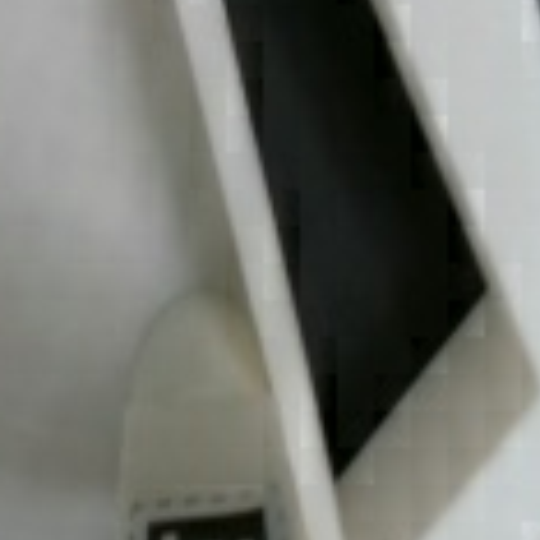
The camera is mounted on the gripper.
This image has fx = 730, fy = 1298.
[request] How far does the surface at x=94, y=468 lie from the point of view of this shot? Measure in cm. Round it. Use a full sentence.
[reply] The range from the camera to the surface at x=94, y=468 is 17 cm.
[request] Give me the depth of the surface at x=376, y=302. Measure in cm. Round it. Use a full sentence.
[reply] Seen from the camera, the surface at x=376, y=302 lies at a depth of 18 cm.
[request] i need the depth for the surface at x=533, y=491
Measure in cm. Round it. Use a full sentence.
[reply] The camera sees the surface at x=533, y=491 at a depth of 16 cm.
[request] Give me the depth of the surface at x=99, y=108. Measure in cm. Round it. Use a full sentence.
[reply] As far as I can tell, the surface at x=99, y=108 is 15 cm from the camera.
